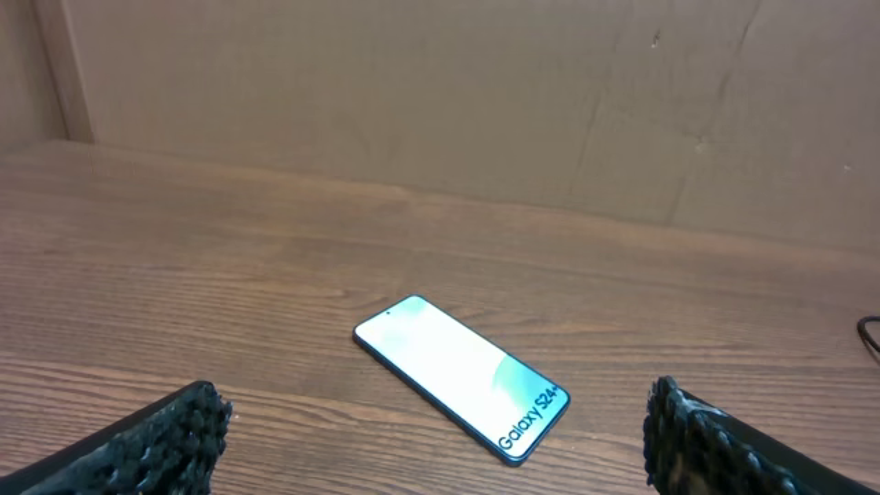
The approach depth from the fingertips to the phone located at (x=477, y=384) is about 170mm.
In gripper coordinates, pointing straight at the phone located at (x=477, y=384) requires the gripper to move down.
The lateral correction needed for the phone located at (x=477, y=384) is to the right.
